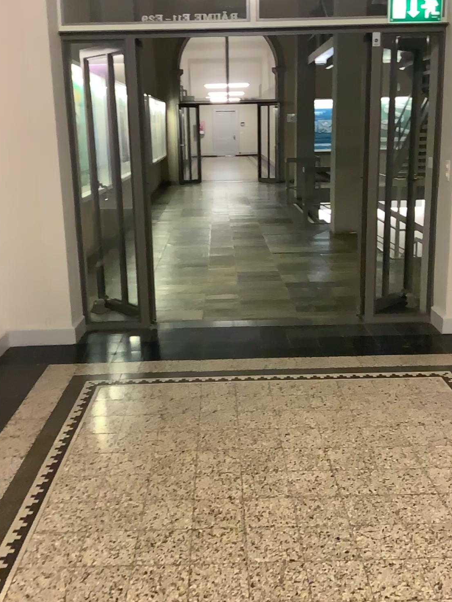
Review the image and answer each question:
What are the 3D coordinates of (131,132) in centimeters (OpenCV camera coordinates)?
(-70, -124, 473)

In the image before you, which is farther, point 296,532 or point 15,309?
point 15,309

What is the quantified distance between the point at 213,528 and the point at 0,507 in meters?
0.88

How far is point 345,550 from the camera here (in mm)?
2373

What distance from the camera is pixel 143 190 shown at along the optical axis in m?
4.83

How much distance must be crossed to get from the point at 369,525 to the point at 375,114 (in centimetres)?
304

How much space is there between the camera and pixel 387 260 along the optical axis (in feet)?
15.9

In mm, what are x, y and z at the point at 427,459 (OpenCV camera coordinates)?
(908, 710, 2973)

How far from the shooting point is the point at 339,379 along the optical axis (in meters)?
3.92

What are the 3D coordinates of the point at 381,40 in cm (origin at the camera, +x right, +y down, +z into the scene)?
(109, -182, 446)

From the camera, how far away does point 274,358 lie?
4297mm

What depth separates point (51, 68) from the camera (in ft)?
13.7

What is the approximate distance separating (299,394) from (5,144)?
8.30 feet

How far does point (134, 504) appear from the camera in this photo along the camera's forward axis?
8.78 feet

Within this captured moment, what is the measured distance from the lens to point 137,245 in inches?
192

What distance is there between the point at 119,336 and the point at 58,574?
2.42 meters

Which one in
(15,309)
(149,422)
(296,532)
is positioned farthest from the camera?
(15,309)

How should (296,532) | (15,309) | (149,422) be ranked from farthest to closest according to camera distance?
(15,309) > (149,422) > (296,532)

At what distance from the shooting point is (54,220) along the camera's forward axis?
4413mm

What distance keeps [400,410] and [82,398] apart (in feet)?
5.75

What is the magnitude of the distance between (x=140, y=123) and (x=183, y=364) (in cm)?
183

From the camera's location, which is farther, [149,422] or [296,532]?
[149,422]
